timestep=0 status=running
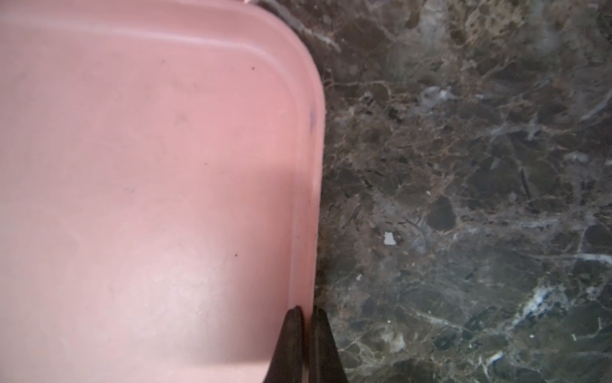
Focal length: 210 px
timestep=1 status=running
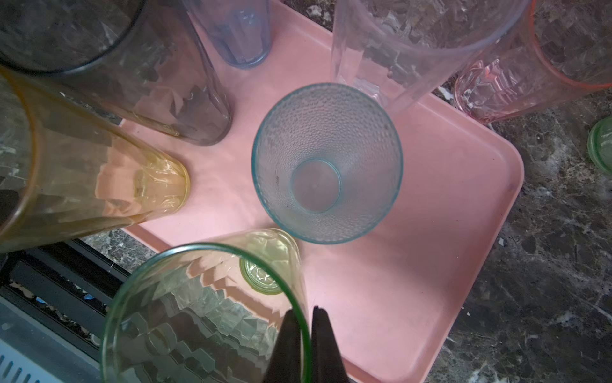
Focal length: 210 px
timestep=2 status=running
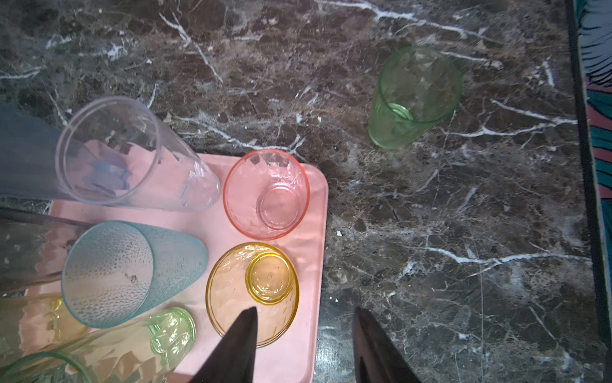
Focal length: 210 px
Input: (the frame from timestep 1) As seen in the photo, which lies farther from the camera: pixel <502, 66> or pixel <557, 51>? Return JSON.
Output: {"answer": "pixel <557, 51>"}
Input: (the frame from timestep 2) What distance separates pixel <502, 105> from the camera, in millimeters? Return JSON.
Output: {"answer_mm": 309}
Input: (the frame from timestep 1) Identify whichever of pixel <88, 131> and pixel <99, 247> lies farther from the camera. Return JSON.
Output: {"answer": "pixel <99, 247>"}
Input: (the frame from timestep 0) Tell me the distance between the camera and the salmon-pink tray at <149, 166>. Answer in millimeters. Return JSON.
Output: {"answer_mm": 89}
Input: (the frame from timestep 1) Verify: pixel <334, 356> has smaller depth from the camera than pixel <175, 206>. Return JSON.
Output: {"answer": true}
